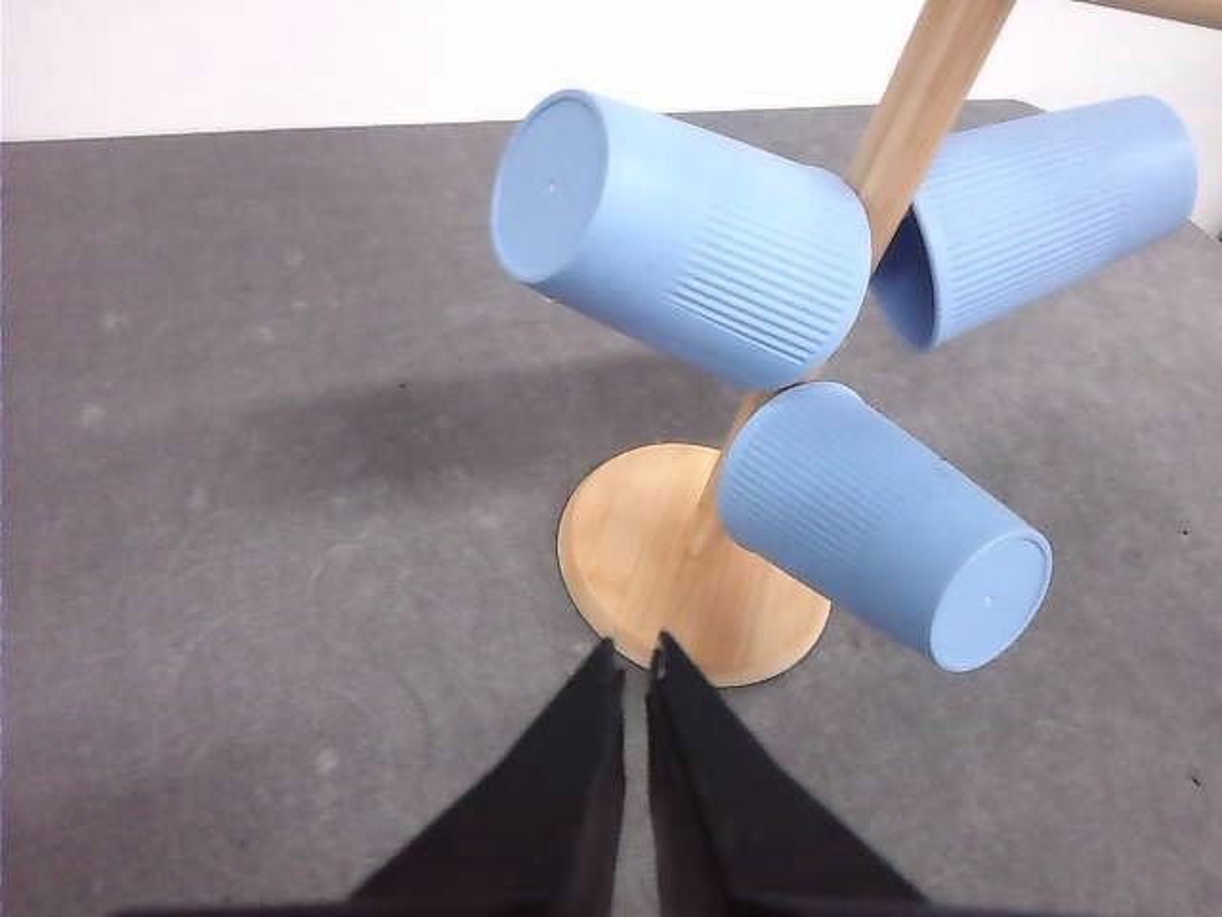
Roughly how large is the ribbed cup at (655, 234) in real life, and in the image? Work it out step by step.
True size ≈ 12.7 cm
Opposite edges: (497, 180), (860, 304)
Size in the image = √((860 - 497)² + (304 - 180)²) = 384 px
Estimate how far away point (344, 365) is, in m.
0.521
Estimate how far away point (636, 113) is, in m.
0.252
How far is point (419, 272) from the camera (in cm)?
59.2
